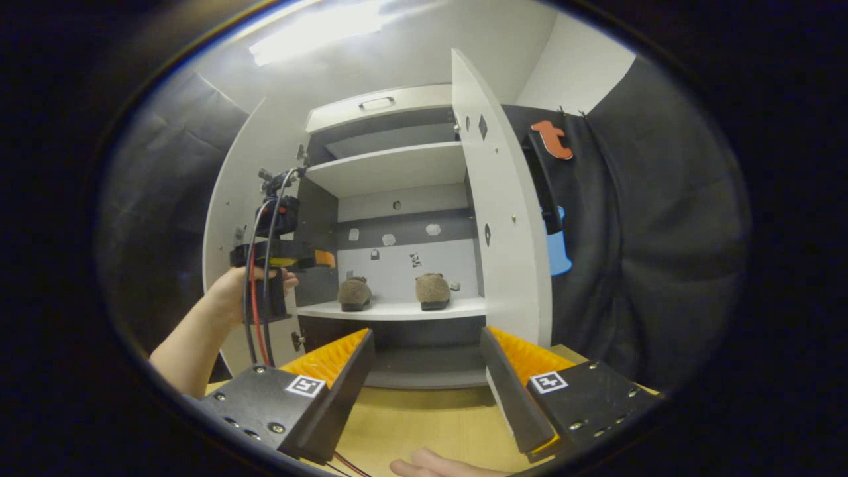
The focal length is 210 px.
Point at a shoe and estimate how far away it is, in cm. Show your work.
Position in the image: (431, 283)
Edge pixels: (416, 292), (449, 290)
Apparent size = √((449 − 416)² + (292 − 290)²) = 33 px
Actual size ≈ 7.6 cm
Distance = focal length × actual size / apparent size = 210 × 7.6 / 33 = 48.4 cm
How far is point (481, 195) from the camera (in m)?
0.36
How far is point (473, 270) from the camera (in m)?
0.69
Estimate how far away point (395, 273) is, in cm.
72.7
